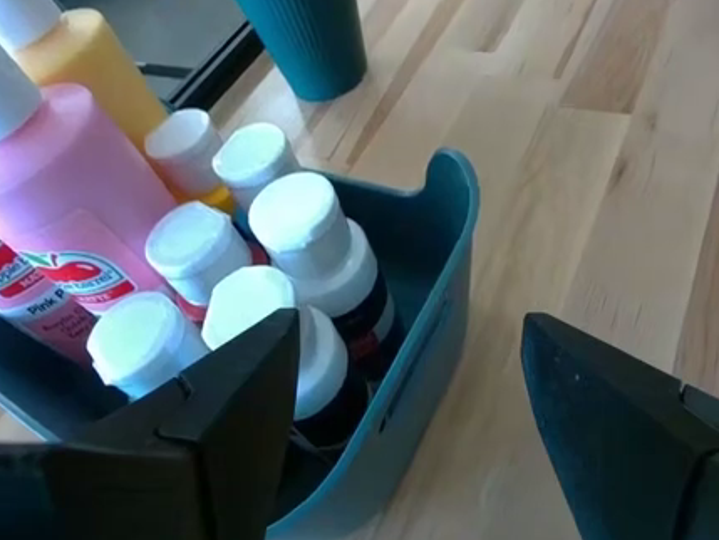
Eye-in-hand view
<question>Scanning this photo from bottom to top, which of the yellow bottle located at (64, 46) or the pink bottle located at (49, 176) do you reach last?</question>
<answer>The yellow bottle.</answer>
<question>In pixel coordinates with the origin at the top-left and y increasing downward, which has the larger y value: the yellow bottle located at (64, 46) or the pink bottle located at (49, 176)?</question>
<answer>The pink bottle.</answer>
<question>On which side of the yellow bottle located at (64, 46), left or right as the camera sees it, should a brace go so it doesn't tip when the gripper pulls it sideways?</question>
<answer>Right.</answer>
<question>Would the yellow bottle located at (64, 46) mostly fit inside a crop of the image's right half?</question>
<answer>No.</answer>
